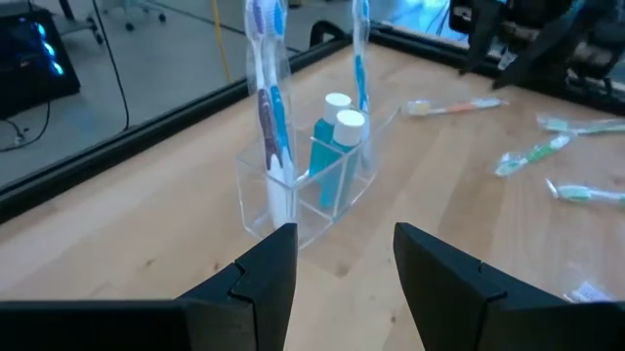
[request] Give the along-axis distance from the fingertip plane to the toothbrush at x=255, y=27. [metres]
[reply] About 0.142 metres.
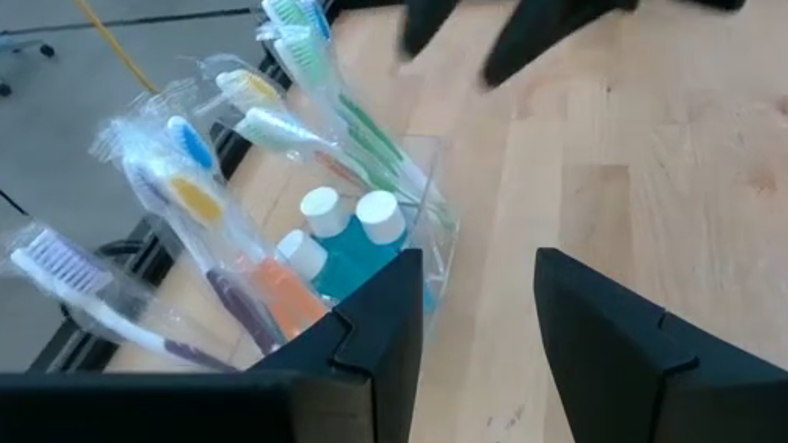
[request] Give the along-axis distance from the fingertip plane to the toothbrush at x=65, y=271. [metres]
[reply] About 0.062 metres.
